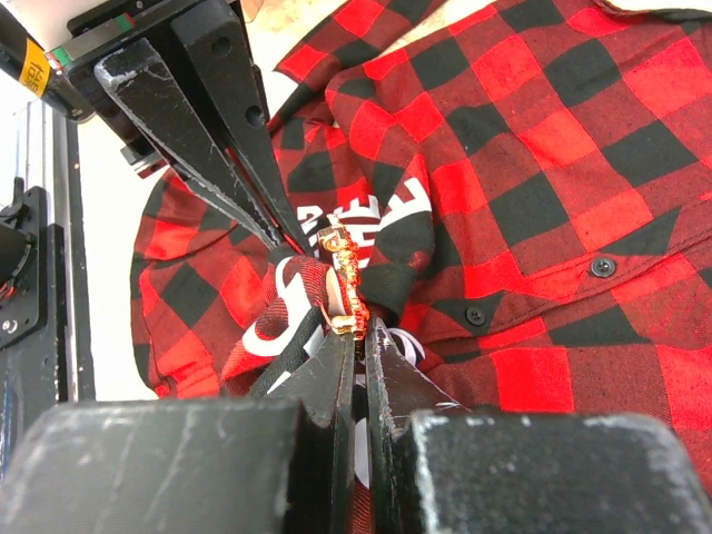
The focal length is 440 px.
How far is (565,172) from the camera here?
0.274m

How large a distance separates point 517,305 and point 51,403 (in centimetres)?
40.7

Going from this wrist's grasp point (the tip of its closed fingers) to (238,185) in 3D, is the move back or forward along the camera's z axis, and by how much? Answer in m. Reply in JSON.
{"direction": "forward", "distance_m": 0.046}

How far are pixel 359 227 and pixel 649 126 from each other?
19.3 centimetres

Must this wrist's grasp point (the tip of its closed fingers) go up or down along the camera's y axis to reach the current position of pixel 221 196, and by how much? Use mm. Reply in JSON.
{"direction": "up", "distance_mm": 53}

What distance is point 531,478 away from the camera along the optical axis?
0.030 metres

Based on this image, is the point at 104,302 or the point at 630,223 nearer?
the point at 630,223

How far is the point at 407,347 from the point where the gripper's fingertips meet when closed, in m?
0.045

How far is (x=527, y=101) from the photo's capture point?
12.12 inches

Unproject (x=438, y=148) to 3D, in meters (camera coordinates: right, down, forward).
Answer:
(0.054, -0.092, 0.320)

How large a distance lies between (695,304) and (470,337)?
0.378 feet

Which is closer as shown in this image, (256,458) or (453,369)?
(256,458)

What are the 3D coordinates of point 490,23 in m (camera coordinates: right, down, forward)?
(0.100, -0.200, 0.346)

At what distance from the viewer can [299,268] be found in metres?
0.169

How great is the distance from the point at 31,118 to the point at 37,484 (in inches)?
30.07

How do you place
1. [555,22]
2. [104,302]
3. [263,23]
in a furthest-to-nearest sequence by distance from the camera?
[263,23]
[104,302]
[555,22]

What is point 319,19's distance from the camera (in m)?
0.442

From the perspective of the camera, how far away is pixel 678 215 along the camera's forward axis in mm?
238

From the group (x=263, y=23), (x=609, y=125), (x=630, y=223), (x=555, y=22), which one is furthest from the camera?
(x=263, y=23)

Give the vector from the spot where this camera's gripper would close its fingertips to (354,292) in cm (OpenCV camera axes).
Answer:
(-0.2, -1.2, -1.2)

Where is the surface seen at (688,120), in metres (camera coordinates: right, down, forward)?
(0.194, -0.092, 0.260)

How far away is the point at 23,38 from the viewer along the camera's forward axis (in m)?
0.471

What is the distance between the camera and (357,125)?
307 millimetres

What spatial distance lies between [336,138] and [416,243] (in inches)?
6.28

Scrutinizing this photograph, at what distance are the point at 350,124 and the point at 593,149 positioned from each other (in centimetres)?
16.2

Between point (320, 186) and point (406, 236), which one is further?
point (320, 186)

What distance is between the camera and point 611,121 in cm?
27.9
